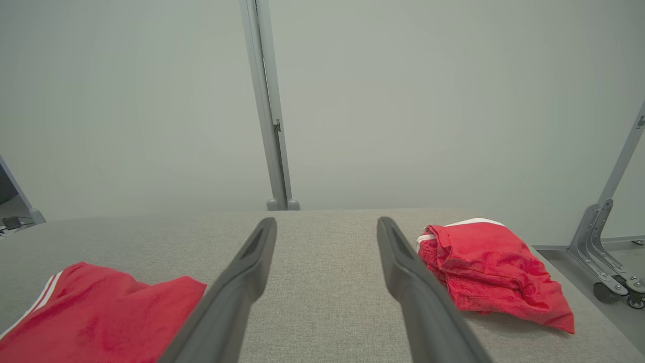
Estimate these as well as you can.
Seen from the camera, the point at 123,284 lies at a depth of 28.2 cm.
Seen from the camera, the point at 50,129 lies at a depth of 78.5 cm.
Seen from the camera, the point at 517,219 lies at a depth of 80.0 cm.
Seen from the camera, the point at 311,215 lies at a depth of 50.0 cm.
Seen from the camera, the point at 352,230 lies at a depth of 43.3 cm.
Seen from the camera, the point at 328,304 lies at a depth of 29.0 cm.
